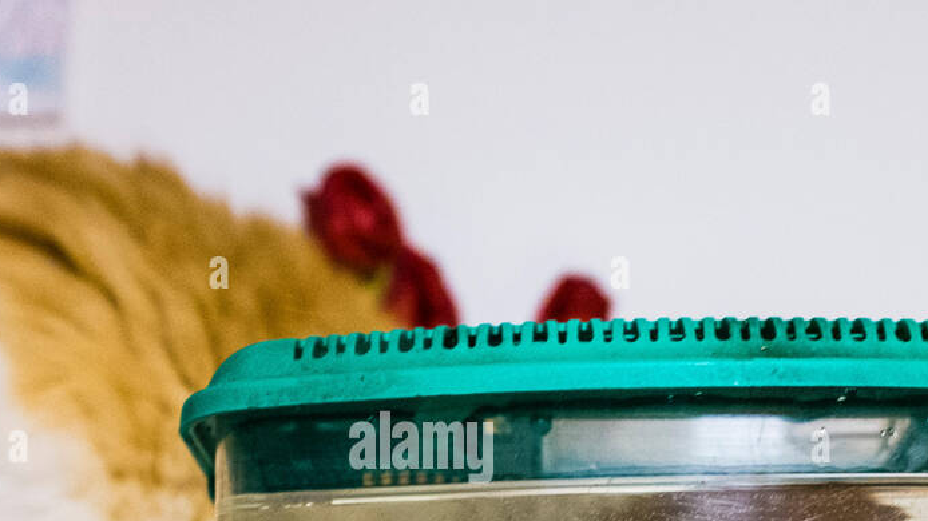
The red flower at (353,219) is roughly 32 mm across.
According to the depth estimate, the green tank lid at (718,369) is 646 mm from the camera.
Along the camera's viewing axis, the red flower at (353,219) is 917 mm out.
